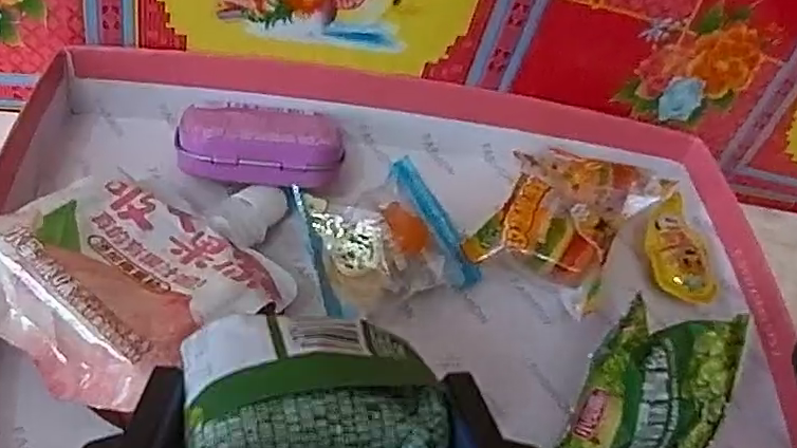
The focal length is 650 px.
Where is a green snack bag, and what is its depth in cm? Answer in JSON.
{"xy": [309, 428], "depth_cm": 9.3}
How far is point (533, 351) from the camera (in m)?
0.21
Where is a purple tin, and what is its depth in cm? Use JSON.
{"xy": [258, 140], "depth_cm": 21.0}
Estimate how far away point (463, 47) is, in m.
0.23
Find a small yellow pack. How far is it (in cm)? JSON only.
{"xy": [679, 254], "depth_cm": 22.5}
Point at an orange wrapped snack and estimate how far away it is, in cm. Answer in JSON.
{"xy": [557, 217], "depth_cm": 22.1}
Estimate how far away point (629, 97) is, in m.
0.25
